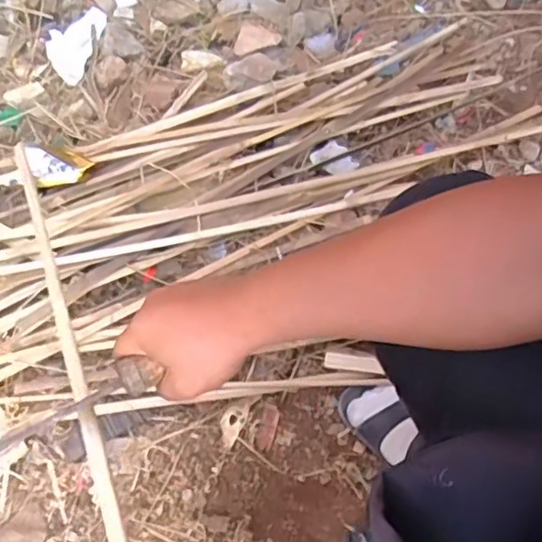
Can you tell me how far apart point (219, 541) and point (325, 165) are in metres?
0.564

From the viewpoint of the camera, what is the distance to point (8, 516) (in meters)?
0.785

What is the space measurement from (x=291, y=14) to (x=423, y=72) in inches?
10.81

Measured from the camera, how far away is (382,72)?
1050 mm

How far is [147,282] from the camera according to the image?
909 mm

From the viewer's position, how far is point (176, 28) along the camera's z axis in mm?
1159

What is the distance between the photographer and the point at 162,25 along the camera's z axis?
1.170 metres

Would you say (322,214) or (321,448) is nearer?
(321,448)

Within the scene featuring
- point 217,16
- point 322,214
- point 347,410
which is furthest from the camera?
point 217,16

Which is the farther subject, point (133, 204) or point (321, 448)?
point (133, 204)

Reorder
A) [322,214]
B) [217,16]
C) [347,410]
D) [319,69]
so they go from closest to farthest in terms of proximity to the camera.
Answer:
[347,410]
[322,214]
[319,69]
[217,16]

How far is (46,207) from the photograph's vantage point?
938mm

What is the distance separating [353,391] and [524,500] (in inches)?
17.33

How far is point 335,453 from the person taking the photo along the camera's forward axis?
0.795 m

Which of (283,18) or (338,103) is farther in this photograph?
(283,18)

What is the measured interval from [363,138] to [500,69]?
308 millimetres

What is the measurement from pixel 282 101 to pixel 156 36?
331mm

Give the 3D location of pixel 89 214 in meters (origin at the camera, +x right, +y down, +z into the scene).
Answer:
(-0.280, -0.089, 0.911)

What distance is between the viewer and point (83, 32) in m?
1.153

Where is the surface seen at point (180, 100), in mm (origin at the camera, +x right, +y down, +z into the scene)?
(-155, -293, 995)

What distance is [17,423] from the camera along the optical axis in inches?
32.14

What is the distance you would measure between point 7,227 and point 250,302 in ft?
2.116

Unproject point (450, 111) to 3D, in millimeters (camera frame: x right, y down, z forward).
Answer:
(309, -275, 997)
